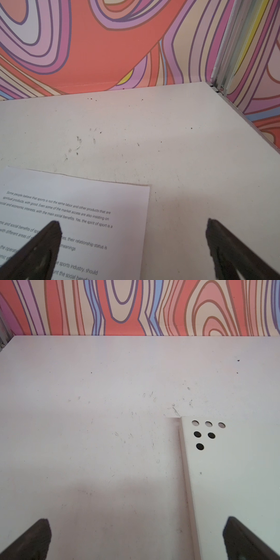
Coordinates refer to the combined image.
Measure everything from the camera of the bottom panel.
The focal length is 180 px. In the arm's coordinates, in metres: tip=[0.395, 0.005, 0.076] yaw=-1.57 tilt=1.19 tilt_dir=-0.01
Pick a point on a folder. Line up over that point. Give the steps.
Folder: pixel (274, 493)
Going straight down, the gripper lands at: (131, 553)
Gap right in the picture ≈ 0.135 m
Gap up in the picture ≈ 0.042 m
Picture right, in the arm's axes = (cos(yaw), sin(yaw)) = (cos(-1.57), sin(-1.57)) = (0.001, -1.000)
Picture up, in the arm's axes = (-sin(yaw), cos(yaw)) = (1.000, 0.001)
Move = gap right × picture right + gap up × picture up = 0.135 × (0.001, -1.000) + 0.042 × (1.000, 0.001) = (0.042, -0.135) m
Goal = tip + move = (0.395, 0.005) + (0.042, -0.135) = (0.437, -0.130) m
Length of the move = √(0.042² + (-0.135)²) = 0.141 m
Lined up to begin with (within 0.02 m)? 0.141 ≥ 0.02, so no
